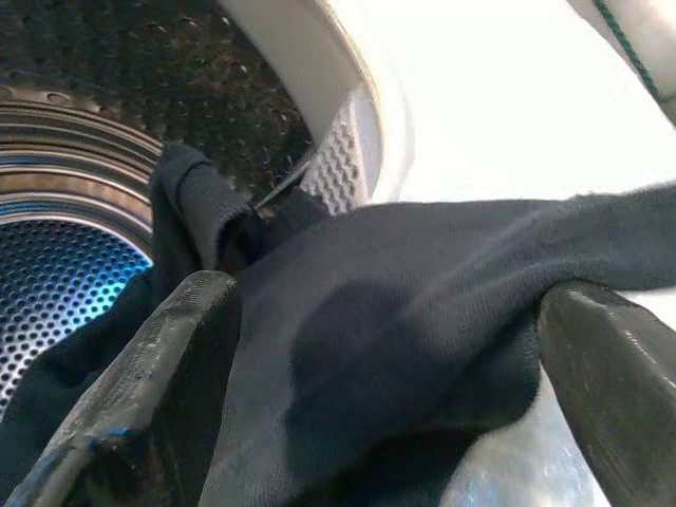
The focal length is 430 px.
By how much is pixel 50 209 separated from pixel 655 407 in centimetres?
69.4

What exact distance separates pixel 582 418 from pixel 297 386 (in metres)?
0.064

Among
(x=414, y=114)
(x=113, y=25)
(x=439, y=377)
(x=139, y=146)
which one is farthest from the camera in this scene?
(x=139, y=146)

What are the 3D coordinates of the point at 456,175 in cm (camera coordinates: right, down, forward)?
(5.3, -3.5, 19.8)

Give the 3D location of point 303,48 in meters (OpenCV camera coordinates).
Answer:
(-0.024, -0.130, 0.272)

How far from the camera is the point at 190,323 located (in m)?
0.072

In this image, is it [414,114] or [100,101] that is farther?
[100,101]

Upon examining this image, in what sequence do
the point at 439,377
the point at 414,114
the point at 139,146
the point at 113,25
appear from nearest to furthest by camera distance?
the point at 439,377 → the point at 414,114 → the point at 113,25 → the point at 139,146

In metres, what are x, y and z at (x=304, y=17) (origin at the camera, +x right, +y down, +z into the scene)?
(-0.021, -0.133, 0.241)

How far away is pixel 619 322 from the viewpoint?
7.2 cm

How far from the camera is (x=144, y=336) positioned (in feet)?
0.227

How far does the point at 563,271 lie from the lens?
9.0 cm

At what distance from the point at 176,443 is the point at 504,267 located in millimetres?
72

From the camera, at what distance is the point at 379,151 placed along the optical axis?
0.638 ft

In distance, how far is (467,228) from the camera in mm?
110

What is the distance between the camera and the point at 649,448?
0.064 m

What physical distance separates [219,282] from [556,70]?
0.720ft

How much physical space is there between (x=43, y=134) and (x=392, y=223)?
1.910ft

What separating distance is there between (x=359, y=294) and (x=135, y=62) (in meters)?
0.456

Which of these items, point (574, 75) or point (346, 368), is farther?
point (574, 75)

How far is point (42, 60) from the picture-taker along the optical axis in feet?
1.455

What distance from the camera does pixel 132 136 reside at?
21.71 inches

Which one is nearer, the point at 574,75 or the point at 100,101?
the point at 574,75
